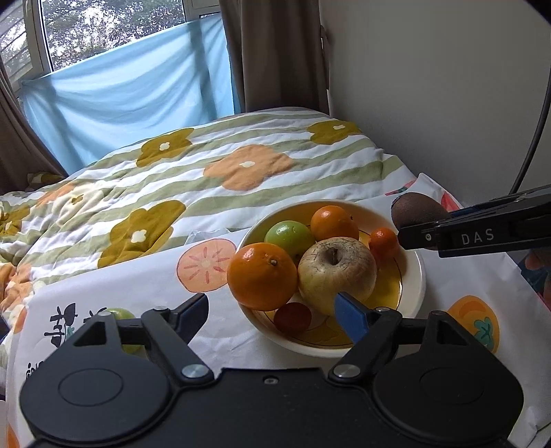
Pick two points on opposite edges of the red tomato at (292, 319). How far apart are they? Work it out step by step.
Real span ~ 3.4 cm
Edge pixels: (278, 330), (308, 308)
Apparent span = sqrt((308 - 278)**2 + (330 - 308)**2) = 37 px
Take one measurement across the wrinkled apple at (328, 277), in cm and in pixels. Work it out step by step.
Real span ~ 7.1 cm
Edge pixels: (299, 291), (373, 256)
Apparent span = sqrt((373 - 299)**2 + (291 - 256)**2) = 82 px
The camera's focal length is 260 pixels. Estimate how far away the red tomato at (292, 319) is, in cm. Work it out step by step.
Depth = focal length * real span / apparent span = 260 * 3.4 / 37 = 23.9 cm
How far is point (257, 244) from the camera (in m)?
0.22
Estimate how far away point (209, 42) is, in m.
1.10
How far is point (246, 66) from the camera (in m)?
1.11
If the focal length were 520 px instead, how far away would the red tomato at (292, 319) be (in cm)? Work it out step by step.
Depth = focal length * real span / apparent span = 520 * 3.4 / 37 = 47.8 cm
